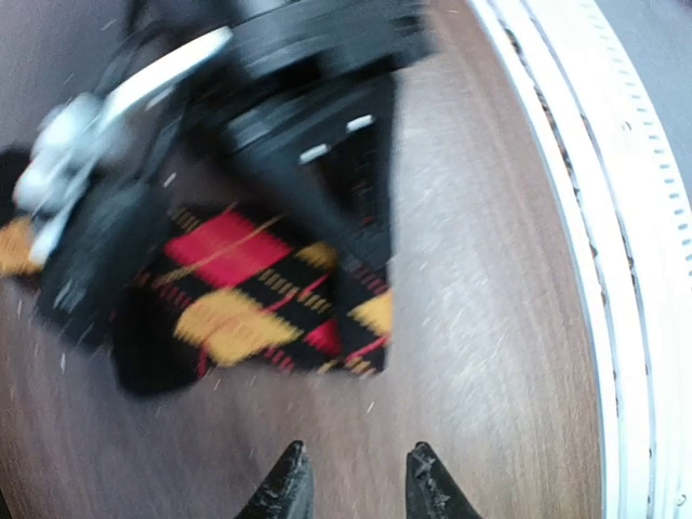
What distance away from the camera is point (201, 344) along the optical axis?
152mm

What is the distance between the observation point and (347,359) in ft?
0.505

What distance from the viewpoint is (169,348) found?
0.152 metres

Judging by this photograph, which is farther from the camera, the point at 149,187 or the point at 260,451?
the point at 260,451

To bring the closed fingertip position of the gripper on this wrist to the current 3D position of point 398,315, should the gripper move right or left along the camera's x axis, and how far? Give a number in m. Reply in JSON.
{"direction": "right", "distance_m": 0.019}

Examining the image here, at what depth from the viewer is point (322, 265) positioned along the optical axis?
0.525 feet

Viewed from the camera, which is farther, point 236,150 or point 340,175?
point 340,175

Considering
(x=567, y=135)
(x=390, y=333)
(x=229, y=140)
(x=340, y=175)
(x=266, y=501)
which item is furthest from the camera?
(x=567, y=135)

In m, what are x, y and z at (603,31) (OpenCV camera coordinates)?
(0.199, -0.190, 0.201)

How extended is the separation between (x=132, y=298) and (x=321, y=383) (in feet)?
0.323

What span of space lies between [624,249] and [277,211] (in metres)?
0.200

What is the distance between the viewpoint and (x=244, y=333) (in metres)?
0.154

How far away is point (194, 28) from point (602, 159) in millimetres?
227

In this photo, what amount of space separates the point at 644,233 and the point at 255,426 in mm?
253

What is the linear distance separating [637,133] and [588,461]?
0.716 ft

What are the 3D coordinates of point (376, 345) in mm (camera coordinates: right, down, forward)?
(9, 32, 153)

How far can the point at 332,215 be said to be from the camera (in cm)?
12.3

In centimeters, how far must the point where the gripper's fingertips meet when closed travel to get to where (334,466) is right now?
7.6

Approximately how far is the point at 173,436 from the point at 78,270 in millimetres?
116

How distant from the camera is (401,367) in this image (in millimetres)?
165

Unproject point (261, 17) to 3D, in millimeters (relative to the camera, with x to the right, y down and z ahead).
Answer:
(-22, -59, 69)

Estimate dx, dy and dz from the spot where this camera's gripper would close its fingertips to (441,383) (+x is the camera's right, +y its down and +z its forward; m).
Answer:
(0.040, 0.001, 0.072)

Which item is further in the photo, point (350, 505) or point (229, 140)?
point (350, 505)

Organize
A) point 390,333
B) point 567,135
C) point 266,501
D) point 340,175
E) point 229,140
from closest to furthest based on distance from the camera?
point 266,501 < point 229,140 < point 340,175 < point 390,333 < point 567,135

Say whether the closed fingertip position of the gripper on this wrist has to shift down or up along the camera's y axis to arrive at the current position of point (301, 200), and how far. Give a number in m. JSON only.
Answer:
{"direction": "up", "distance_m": 0.074}

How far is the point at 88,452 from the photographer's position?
14.6 centimetres

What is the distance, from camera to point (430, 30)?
186mm
